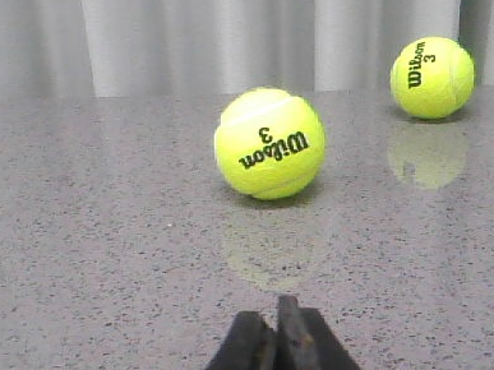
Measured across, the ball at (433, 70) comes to 67mm.
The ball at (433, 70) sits 502mm from the camera.
